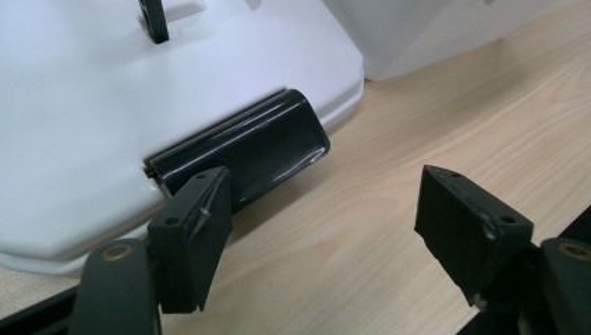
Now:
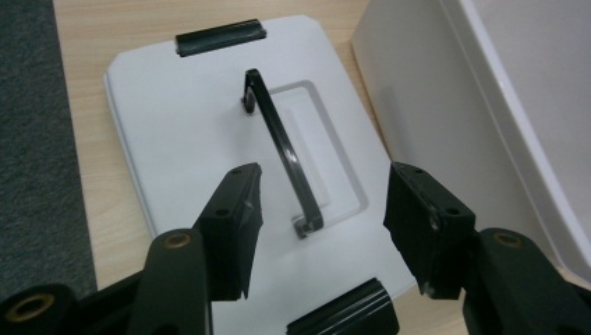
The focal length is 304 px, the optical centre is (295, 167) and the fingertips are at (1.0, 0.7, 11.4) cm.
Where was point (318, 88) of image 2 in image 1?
out of view
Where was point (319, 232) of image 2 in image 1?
[189, 29]
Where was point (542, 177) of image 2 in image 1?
out of view
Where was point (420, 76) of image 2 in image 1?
out of view
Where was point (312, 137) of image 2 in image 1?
out of view
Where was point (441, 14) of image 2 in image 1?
out of view
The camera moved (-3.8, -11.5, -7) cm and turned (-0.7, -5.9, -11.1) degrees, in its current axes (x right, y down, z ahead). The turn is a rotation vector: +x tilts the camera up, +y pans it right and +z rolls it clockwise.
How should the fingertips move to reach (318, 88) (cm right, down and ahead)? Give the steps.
Match in image 1: out of view, so can't triangulate
Depth ≈ 24.4 cm
Right of the camera = (x - centre x) * depth / focal length = (318 - 295) * 24.4 / 304 = 1.8 cm
Down from the camera = (y - centre y) * depth / focal length = (88 - 167) * 24.4 / 304 = -6.3 cm
From the fingertips = (right, down, depth) - fingertips = (1.8, -6.3, 24.4) - (1.0, 0.7, 11.4) = (0.8, -7.0, 13.0) cm
Between the fingers? no
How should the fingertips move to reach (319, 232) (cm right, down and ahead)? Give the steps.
Match in image 1: (189, 29)
Lens distortion: small
Without the rotation = (189, 29) rotated by (0.7, 5.9, 11.1) degrees = (250, 14)
Shift in y = 14 - 232 = -218 px
Pixels from centre = 14 - 167 = -153 px
Depth = (focal length * move down - pixels from centre * move ahead) / shift = (304 * (-11.5) - (-153) * (-7)) / (-218) = (-3496 - 1071) / (-218) = -4567 / (-218) = 20.9 cm
Right of the camera = (x - centre x) * depth / focal length = (319 - 295) * 20.9 / 304 = 1.6 cm
Down from the camera = (y - centre y) * depth / focal length = (232 - 167) * 20.9 / 304 = 4.5 cm
From the fingertips = (right, down, depth) - fingertips = (1.6, 4.5, 20.9) - (1.0, 0.7, 11.4) = (0.6, 3.8, 9.5) cm
Between the fingers? no
